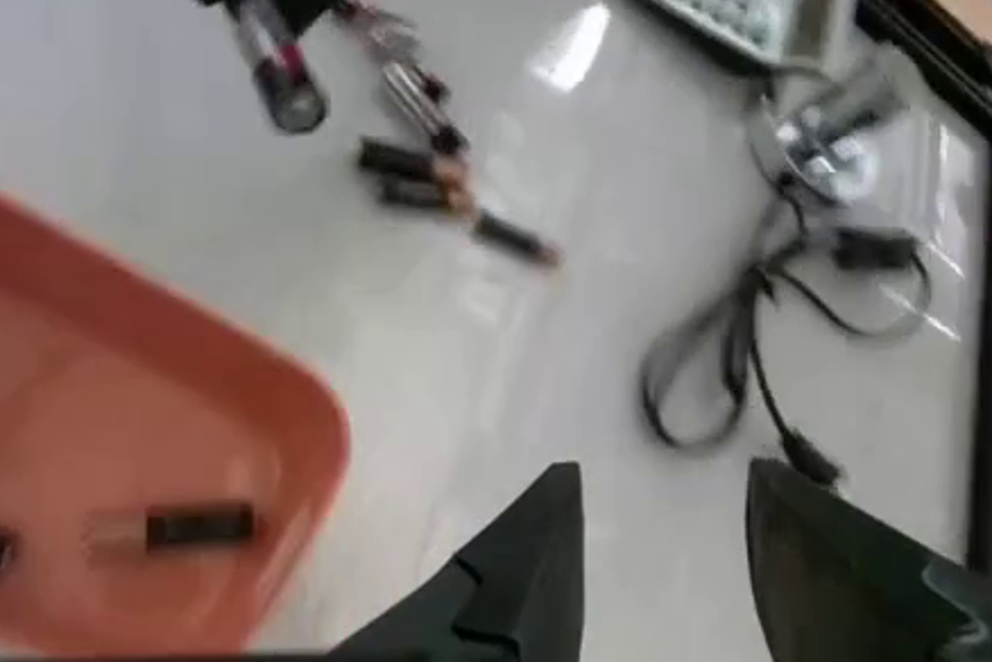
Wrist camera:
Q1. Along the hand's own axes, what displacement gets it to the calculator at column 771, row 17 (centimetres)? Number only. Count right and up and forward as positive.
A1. 9.5, 10.6, 41.2

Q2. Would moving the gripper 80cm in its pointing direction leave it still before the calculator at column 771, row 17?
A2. no

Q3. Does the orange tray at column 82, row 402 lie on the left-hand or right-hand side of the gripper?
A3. left

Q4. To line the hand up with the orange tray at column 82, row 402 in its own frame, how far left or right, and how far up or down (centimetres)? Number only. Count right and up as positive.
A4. -18.3, -3.7

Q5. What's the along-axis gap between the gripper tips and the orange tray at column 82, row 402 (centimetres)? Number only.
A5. 13.0

